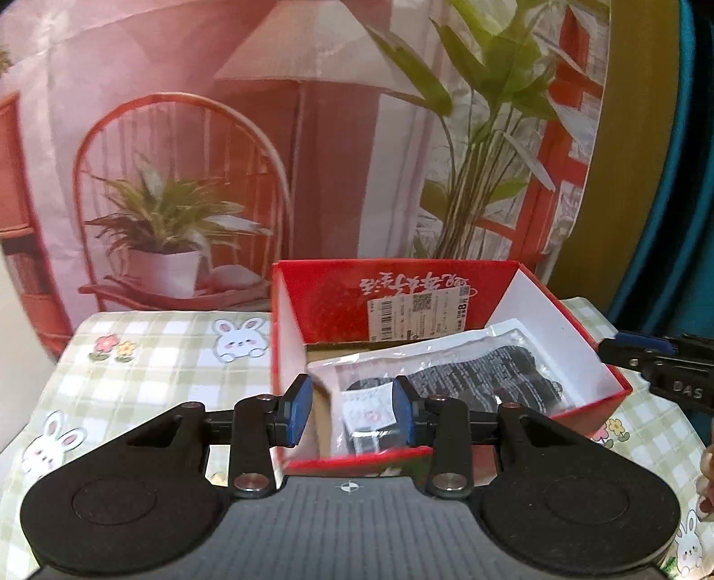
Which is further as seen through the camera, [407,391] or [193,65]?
[193,65]

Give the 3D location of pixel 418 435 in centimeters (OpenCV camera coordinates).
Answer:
(1.9, 4.5, 9.4)

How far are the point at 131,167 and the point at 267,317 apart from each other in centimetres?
31.5

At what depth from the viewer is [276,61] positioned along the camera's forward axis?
0.344 metres

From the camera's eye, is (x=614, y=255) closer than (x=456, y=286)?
No

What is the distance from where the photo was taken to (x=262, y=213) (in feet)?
1.498

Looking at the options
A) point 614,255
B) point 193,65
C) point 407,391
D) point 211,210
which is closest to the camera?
point 407,391

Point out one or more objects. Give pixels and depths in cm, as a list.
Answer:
- red cardboard box (396,288): 36.0 cm

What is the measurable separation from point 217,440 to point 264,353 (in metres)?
0.309

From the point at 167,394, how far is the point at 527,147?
602 mm

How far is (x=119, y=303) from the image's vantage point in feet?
1.670

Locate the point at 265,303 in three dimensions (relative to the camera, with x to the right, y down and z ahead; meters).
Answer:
(-0.152, 0.021, 0.537)

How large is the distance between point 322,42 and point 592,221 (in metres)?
0.556

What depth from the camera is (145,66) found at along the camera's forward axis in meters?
0.313

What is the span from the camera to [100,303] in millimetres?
512

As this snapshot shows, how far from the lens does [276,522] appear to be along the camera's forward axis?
0.154 ft

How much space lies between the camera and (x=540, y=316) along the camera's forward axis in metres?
0.330

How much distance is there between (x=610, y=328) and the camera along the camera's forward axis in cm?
47.5
